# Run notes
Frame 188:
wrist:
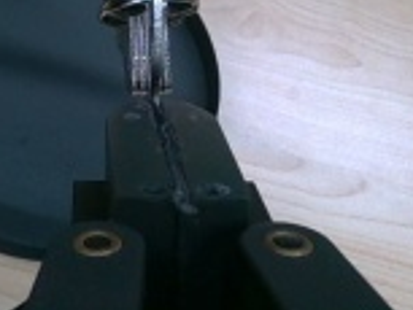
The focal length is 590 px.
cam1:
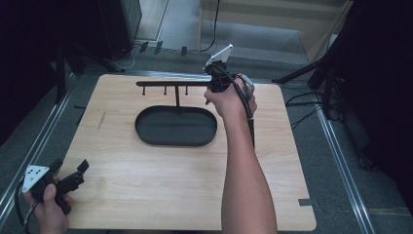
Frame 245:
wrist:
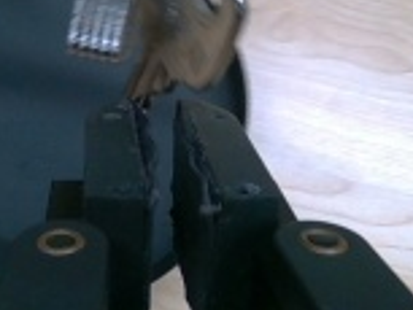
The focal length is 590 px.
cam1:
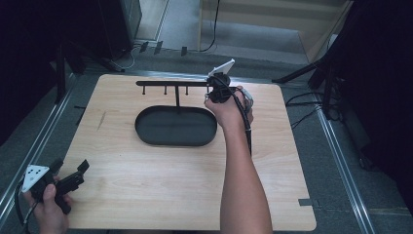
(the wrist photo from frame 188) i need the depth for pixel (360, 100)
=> About 12.1 inches.
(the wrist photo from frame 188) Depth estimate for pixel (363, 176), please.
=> About 12.2 inches.
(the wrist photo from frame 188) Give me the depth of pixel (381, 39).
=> About 12.2 inches.
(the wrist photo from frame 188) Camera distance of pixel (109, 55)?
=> About 11.3 inches.
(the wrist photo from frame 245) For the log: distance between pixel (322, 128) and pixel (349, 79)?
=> About 1.0 inches.
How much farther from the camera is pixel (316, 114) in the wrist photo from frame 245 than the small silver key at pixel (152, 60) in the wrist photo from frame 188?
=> 4.1 inches.
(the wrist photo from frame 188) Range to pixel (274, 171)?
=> About 11.9 inches.
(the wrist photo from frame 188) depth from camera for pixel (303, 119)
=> About 12.0 inches.
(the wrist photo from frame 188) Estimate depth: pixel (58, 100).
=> About 11.2 inches.
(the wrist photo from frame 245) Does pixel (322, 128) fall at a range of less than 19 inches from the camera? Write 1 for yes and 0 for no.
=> 1
